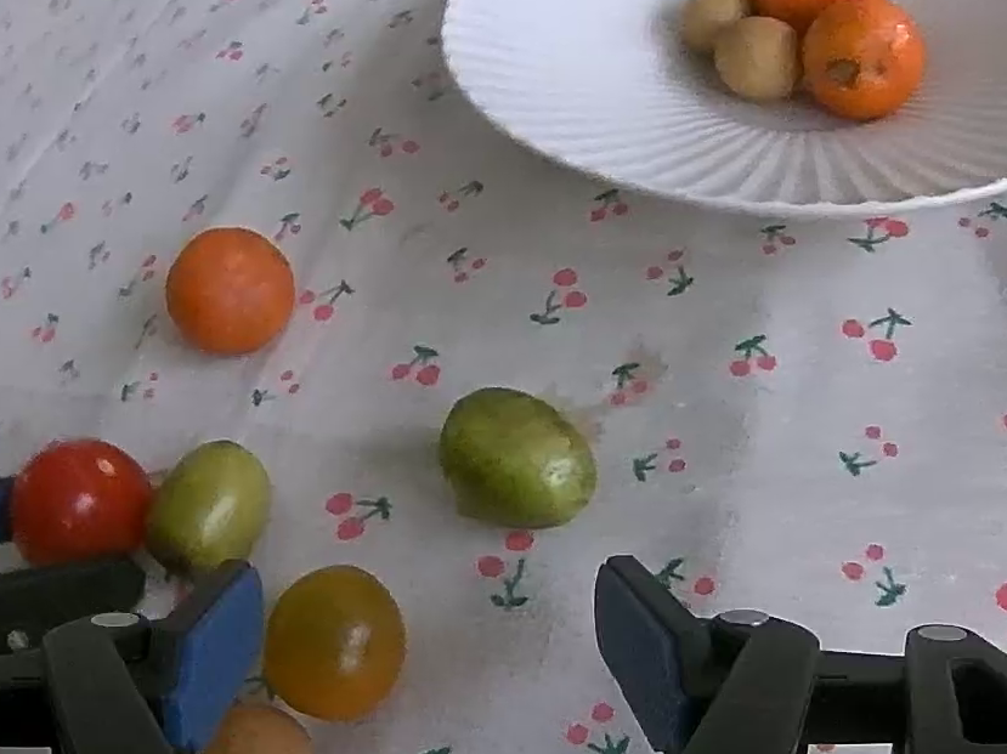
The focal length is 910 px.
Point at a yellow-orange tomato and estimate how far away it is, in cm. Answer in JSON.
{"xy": [335, 641], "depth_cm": 17.2}
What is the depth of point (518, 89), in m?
0.244
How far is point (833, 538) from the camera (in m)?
0.170
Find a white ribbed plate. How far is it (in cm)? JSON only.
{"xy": [588, 92], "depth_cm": 25.2}
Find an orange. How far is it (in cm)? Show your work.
Pixel: (230, 289)
Endpoints: (164, 292), (296, 292)
Size in pixels = 296 − 164 = 132 px
True size ≈ 3.8 cm
Distance = focal length × true size ÷ size in pixels = 910 × 3.8 ÷ 132 = 26.2 cm
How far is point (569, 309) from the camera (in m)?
0.236
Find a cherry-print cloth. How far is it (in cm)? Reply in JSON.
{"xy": [977, 493], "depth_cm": 16.4}
